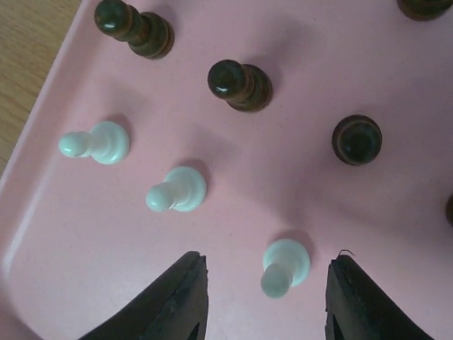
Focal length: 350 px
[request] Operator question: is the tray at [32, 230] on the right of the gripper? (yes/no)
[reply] no
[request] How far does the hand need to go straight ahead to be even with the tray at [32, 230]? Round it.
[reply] Around 4 cm forward.
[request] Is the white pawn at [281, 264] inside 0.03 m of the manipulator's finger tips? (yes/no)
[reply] yes
